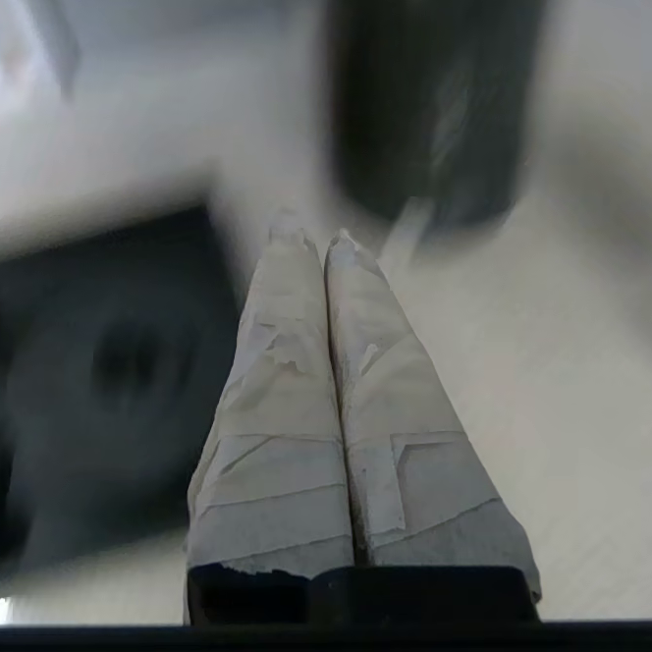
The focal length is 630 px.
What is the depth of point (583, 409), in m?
0.303
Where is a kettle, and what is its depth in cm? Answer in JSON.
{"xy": [431, 91], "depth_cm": 29.4}
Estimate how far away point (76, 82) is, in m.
0.559
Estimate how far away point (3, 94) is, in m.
0.559
